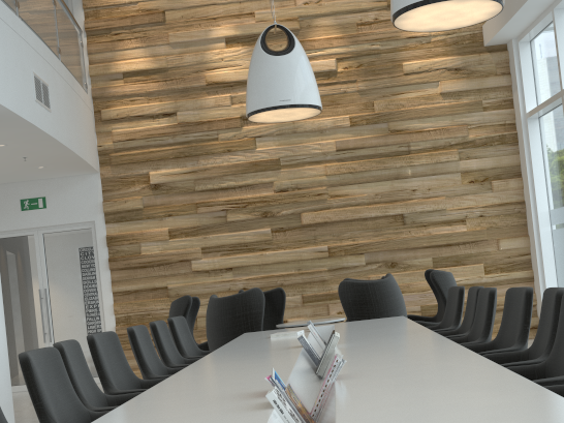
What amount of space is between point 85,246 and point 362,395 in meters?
11.2

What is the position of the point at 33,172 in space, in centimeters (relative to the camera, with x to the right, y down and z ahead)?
(-347, -54, 1307)

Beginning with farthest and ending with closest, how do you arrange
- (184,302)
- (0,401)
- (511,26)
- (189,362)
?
1. (511,26)
2. (184,302)
3. (0,401)
4. (189,362)

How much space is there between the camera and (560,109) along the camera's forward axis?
39.3 feet

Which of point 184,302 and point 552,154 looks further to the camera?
point 552,154

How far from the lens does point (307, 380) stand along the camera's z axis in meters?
4.61

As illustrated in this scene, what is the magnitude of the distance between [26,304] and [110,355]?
854 cm

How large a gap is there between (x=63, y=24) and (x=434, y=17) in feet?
21.8

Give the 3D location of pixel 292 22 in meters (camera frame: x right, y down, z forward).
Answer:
(0.17, -2.76, 13.58)

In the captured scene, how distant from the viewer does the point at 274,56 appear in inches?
407

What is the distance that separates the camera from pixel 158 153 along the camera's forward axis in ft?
44.7

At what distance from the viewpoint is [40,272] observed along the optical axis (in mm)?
13818

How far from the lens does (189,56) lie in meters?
13.7

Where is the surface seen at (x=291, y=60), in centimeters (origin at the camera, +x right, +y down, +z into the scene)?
(11, -168, 1034)

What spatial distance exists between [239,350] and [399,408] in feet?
11.8

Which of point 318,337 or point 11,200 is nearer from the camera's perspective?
point 318,337

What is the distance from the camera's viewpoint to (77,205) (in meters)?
13.7

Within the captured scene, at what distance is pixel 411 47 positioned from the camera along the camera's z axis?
13.4 metres

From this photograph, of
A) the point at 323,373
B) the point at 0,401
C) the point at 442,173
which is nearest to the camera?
the point at 323,373

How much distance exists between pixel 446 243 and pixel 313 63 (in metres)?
3.26

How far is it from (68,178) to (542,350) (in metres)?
10.1

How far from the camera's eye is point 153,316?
1351cm
